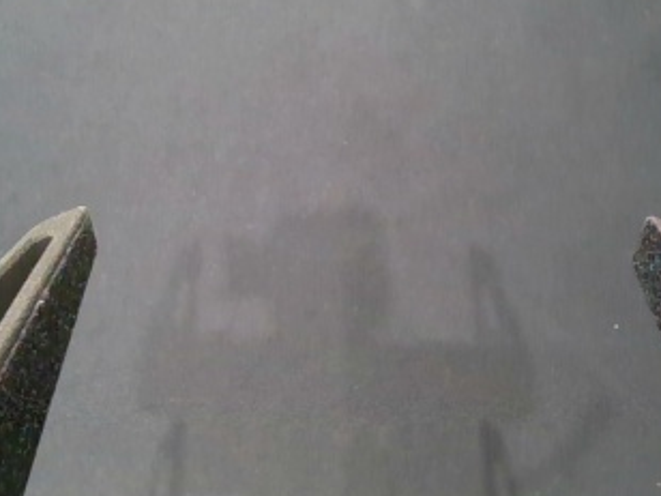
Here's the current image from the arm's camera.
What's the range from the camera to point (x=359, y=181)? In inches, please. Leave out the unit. 10.8
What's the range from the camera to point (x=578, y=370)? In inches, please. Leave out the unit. 9.6
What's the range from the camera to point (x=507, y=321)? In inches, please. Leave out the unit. 9.9
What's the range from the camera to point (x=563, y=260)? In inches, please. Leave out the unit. 10.3
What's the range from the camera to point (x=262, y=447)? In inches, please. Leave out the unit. 9.1
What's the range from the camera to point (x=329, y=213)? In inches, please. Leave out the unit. 10.5
